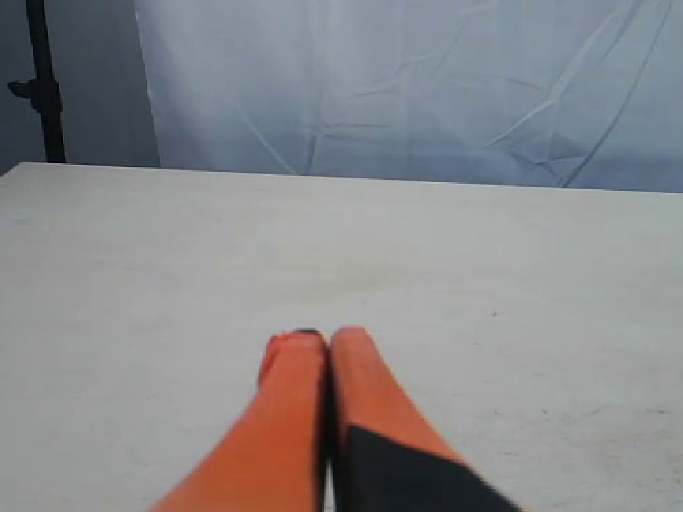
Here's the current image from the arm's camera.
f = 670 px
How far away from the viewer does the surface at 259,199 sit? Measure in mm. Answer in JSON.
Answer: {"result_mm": 649}
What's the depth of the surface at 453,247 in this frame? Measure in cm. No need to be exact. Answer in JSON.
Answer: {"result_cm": 57}
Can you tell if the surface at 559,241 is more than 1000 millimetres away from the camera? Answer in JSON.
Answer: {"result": false}
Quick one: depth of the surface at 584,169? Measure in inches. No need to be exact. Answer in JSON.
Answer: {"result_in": 29}
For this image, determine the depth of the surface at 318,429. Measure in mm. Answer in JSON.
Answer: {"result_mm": 89}
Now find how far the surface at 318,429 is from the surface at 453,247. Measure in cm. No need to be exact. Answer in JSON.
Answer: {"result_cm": 49}
